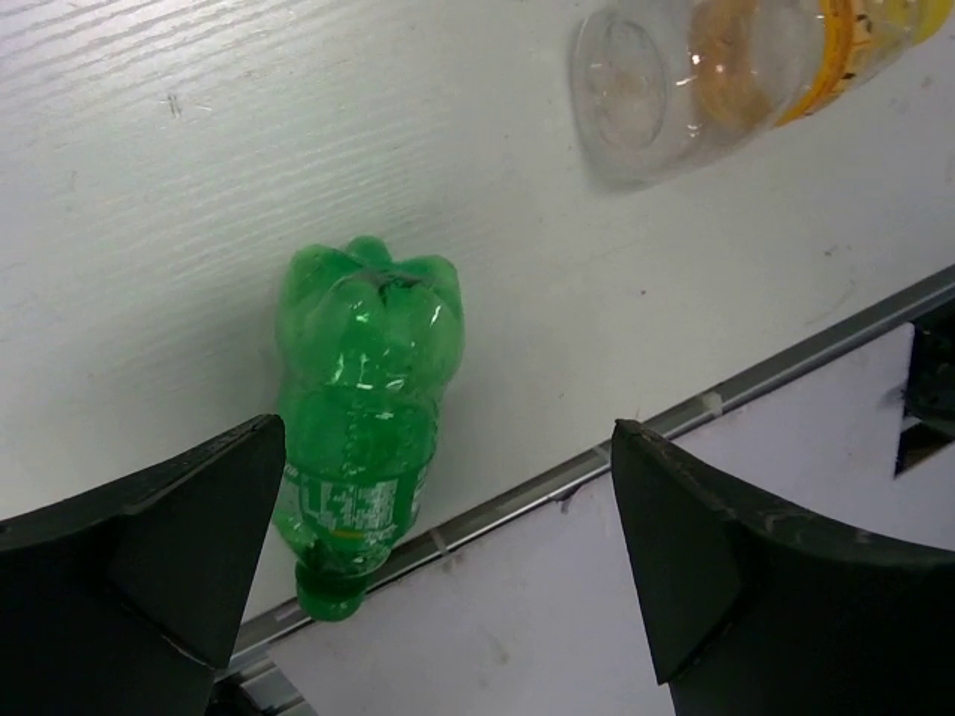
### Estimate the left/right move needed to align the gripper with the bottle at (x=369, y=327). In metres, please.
From here, 0.023 m to the left.

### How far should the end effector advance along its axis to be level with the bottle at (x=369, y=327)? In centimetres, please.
It's 3.6 cm.

